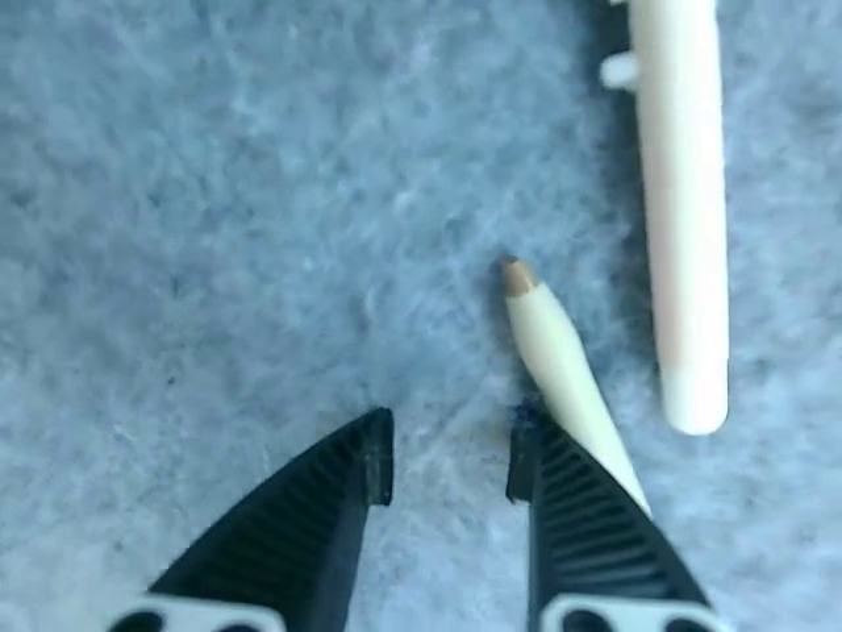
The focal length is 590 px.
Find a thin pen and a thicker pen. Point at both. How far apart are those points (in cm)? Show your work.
Thin pen: at (553, 348), depth ~ 11.0 cm
Thicker pen: at (683, 212), depth ~ 9.8 cm
Offset in the image plane ~ 3.0 cm
Depth offset = 11.0 - 9.8 = 1.2 cm
Straight-line distance = sqrt(offset in the image plane**2 + depth offset**2) = sqrt(3.0**2 + 1.2**2) = 3.2 cm
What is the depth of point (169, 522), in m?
0.131
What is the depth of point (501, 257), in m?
0.108
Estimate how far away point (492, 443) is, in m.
0.123
